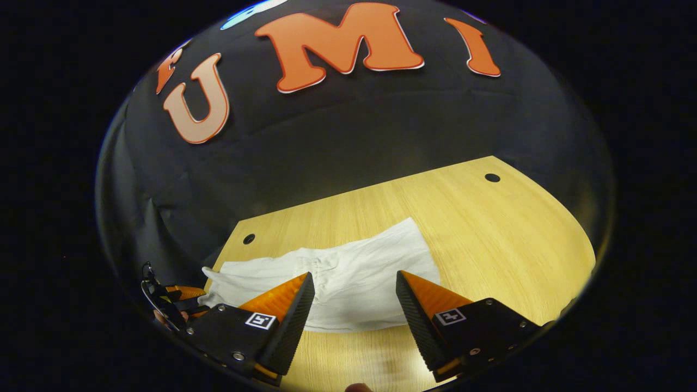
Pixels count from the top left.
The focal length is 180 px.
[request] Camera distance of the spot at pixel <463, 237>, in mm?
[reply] 322 mm
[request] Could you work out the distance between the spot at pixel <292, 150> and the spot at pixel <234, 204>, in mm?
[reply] 339 mm
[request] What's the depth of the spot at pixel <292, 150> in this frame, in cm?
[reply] 44.2 cm
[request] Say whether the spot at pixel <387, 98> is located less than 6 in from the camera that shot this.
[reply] no
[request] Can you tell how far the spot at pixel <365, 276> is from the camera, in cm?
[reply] 29.0 cm
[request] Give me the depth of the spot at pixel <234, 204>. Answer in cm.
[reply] 55.0 cm
